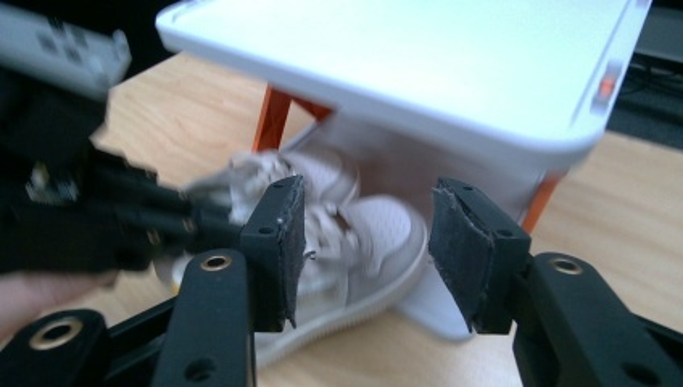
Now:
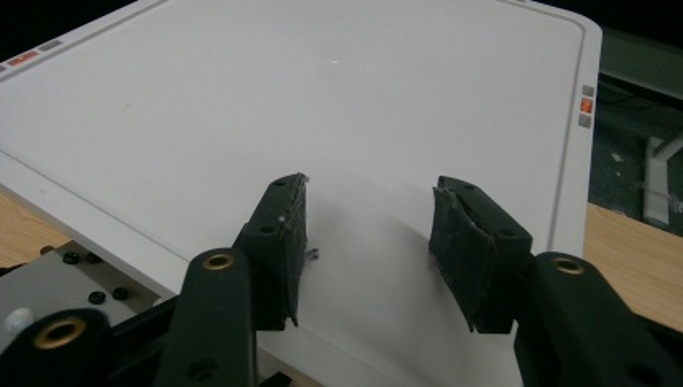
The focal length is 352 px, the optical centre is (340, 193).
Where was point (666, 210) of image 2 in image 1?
out of view
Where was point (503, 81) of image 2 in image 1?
out of view
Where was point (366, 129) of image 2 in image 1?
[448, 19]
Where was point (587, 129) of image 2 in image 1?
[644, 6]
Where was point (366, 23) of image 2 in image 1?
out of view
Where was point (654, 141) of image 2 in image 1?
out of view
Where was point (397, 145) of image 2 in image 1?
[473, 25]
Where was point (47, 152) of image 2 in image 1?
[232, 35]
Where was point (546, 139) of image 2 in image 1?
[603, 16]
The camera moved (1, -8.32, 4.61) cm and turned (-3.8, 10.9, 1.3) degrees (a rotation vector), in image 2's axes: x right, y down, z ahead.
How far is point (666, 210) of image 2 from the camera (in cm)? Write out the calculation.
Match in image 1: out of view, so can't triangulate
Estimated depth ≈ 113.9 cm
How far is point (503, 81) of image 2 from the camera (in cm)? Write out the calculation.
Match in image 1: out of view, so can't triangulate
Estimated depth ≈ 17.3 cm
